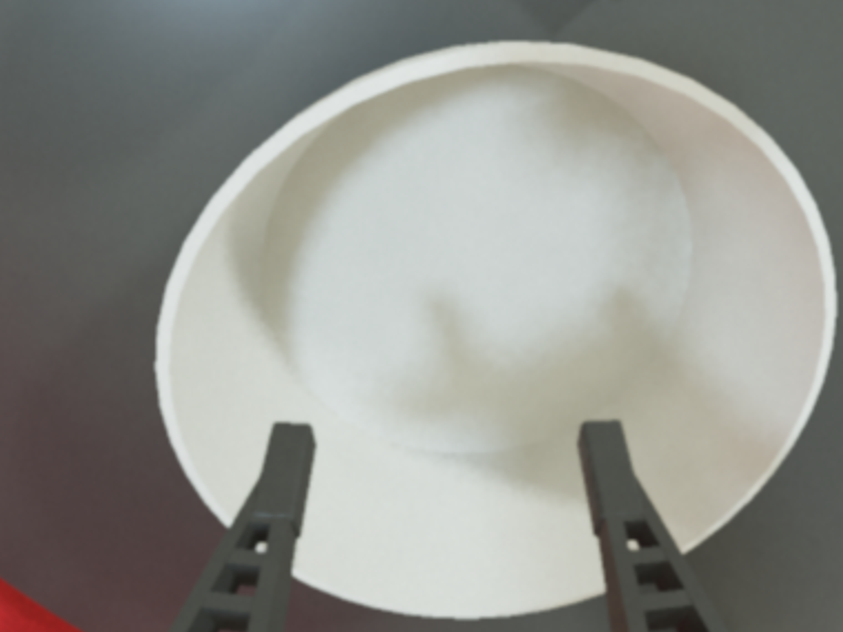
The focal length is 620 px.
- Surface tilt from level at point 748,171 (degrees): 84
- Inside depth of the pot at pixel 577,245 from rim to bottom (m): 0.071
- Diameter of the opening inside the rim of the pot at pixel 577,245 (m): 0.171
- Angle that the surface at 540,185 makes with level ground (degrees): 0
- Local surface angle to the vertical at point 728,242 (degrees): 10
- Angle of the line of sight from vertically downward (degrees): 31
